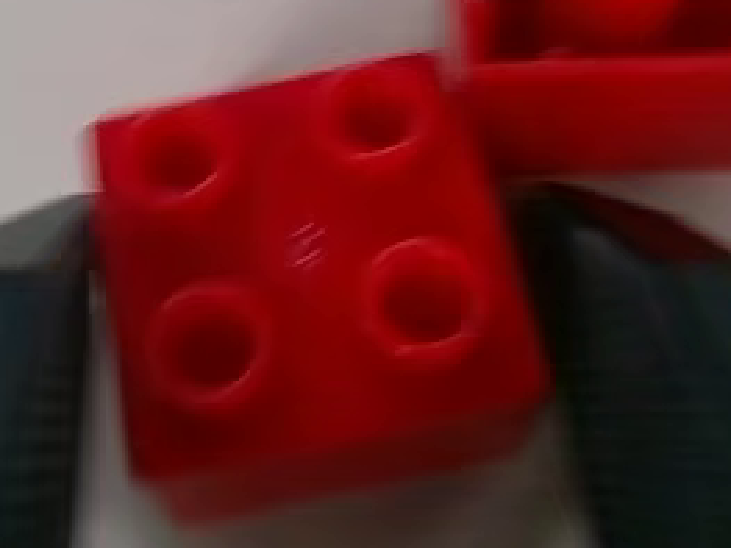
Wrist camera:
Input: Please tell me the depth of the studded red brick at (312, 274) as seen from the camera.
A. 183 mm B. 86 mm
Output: B
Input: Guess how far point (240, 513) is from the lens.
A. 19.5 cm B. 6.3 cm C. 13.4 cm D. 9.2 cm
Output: D
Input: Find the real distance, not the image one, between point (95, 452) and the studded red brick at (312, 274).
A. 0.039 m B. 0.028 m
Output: B
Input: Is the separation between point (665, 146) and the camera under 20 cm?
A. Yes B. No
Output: A
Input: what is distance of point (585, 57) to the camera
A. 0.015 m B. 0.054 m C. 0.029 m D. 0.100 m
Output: D
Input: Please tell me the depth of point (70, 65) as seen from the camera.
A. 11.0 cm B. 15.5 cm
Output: A
